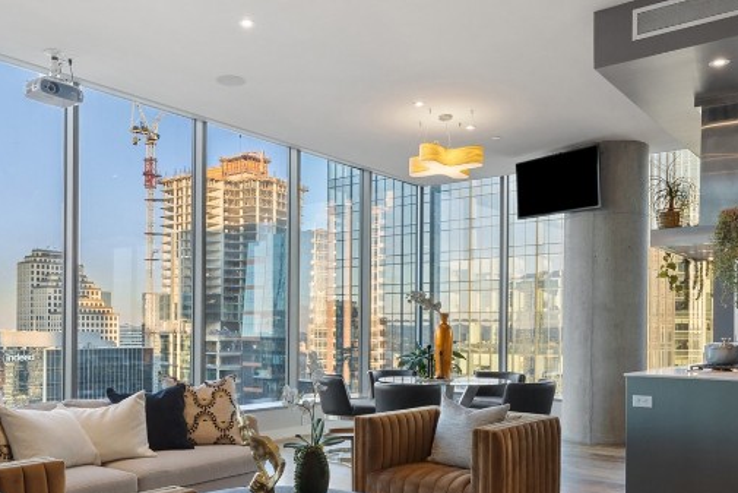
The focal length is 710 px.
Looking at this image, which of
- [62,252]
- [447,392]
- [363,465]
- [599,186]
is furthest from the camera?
[599,186]

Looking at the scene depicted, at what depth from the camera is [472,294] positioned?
9160 millimetres

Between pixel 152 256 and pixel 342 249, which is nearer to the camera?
pixel 152 256

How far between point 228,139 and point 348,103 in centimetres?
148

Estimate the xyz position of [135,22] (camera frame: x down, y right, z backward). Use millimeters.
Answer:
(-1372, -1483, -4615)

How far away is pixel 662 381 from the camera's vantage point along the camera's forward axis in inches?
169

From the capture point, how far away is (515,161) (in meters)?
8.31

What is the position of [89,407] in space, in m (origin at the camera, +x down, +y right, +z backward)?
(0.97, -1.68, -4.10)

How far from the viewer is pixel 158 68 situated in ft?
17.6

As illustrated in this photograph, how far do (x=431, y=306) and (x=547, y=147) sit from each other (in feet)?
8.62

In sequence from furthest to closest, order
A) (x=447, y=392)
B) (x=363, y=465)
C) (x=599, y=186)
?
(x=599, y=186) → (x=447, y=392) → (x=363, y=465)

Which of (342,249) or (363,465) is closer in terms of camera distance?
(363,465)

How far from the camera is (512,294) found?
8.97 m

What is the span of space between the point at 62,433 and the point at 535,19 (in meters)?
3.70

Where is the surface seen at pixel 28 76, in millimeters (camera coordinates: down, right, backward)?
(-1274, -2635, -5549)

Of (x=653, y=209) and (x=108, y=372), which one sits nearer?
(x=108, y=372)

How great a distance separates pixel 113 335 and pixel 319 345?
2.78m

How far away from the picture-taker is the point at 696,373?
169 inches

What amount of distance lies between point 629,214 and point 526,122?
4.99 feet

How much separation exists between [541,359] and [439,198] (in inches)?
96.1

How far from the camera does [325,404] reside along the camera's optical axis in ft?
20.1

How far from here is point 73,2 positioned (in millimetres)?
4330

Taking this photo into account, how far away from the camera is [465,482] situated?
3.32 m
